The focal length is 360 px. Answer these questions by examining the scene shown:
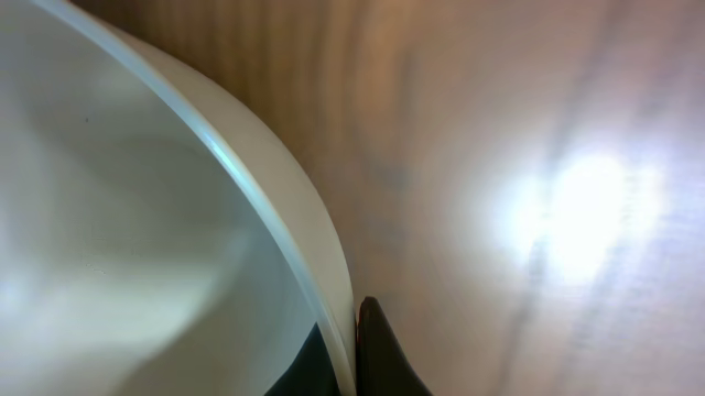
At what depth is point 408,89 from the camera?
11.8cm

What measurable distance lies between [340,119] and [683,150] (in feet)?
0.38

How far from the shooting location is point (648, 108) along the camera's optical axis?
0.12 metres

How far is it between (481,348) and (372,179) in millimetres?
87

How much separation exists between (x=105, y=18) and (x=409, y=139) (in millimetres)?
107

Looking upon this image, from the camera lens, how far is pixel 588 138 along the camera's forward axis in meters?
0.12

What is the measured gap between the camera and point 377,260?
0.454 ft

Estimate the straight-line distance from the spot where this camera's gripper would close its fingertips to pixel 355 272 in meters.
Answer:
0.05

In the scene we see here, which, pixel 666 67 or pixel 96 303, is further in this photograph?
pixel 96 303

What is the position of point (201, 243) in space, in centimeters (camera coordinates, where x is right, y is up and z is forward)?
(-5.7, -1.8, 13.8)

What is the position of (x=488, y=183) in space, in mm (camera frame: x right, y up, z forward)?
(49, 5, 127)

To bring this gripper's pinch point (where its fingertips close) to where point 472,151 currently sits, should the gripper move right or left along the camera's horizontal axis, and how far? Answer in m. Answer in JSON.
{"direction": "right", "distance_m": 0.043}

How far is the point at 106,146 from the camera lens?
126 millimetres

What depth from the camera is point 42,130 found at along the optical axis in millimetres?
121

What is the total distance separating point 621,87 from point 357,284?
0.373 feet

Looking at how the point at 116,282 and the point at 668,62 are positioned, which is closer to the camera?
the point at 668,62

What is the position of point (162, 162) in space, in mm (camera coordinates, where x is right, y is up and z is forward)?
(-68, 12, 129)

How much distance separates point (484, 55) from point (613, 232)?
0.266 ft

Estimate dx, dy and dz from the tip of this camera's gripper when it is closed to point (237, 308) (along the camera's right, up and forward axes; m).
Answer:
(-0.043, -0.008, 0.043)

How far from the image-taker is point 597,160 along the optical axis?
0.12m

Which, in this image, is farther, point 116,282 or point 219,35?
point 116,282

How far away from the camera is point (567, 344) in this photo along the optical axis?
0.482 ft

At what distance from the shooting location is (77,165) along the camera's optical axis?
129mm

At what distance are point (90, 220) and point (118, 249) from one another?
15 millimetres

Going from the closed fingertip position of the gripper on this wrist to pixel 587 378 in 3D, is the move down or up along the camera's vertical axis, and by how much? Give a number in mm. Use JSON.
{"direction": "down", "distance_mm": 44}
